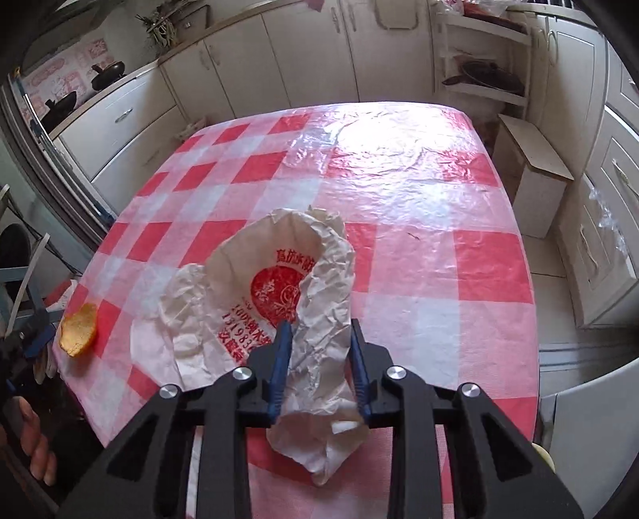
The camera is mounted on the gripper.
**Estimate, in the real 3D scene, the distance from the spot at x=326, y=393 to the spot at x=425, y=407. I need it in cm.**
4.3 centimeters.

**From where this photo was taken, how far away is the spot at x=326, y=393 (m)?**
0.091 meters.

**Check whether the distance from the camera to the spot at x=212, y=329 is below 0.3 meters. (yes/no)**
Yes.

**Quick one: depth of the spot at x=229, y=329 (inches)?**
5.5 inches.

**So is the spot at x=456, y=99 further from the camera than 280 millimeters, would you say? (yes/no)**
Yes.

